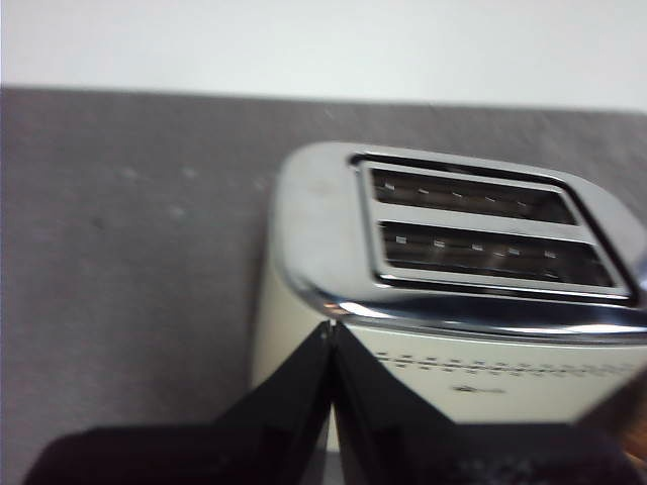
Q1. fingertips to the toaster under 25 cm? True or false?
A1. true

